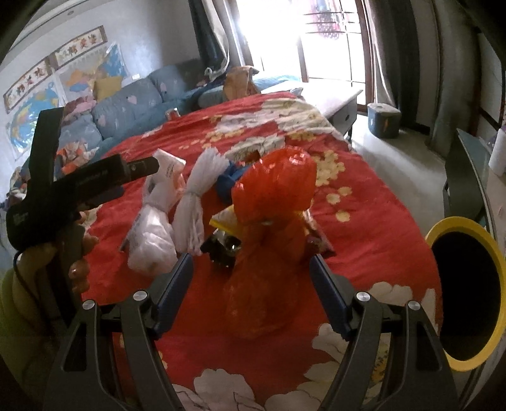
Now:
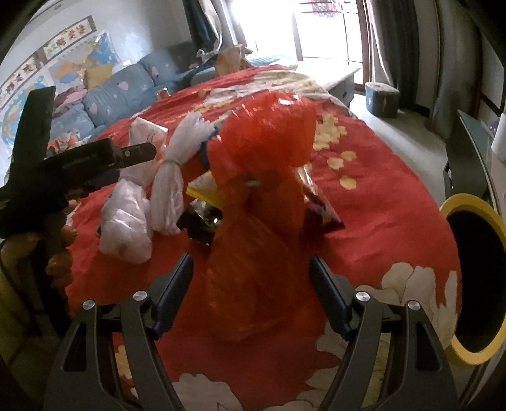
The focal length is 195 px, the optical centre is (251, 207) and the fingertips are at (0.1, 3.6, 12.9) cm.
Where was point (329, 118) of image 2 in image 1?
[330, 154]
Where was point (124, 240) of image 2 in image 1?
[155, 259]
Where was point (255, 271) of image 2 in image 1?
[266, 288]
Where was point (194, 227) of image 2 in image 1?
[216, 252]
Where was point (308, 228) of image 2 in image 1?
[308, 256]
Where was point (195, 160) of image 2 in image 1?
[212, 191]
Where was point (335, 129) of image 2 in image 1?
[334, 166]
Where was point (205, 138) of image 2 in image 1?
[221, 173]
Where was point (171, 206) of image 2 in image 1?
[193, 233]
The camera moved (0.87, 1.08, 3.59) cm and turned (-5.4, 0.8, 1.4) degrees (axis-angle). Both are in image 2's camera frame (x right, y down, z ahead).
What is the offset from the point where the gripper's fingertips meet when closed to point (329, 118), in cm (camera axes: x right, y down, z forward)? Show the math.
Same point in image 1: (330, 154)
Lens distortion: too large to triangulate
Depth ≈ 21.8 cm
Right of the camera ≈ 10.1 cm
Down from the camera ≈ -11.5 cm
Offset = (right, down, depth) − fingertips = (10.1, -11.5, 21.8) − (0.1, 3.6, 12.9) = (10.0, -15.1, 8.9) cm
Between the fingers? no
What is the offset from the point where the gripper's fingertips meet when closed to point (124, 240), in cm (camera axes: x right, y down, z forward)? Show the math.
Same point in image 1: (155, 259)
Lens distortion: too large to triangulate
Depth ≈ 12.4 cm
Right of the camera ≈ -9.7 cm
Down from the camera ≈ 2.5 cm
Offset = (right, down, depth) − fingertips = (-9.7, 2.5, 12.4) − (0.1, 3.6, 12.9) = (-9.8, -1.1, -0.5) cm
Between the fingers? no
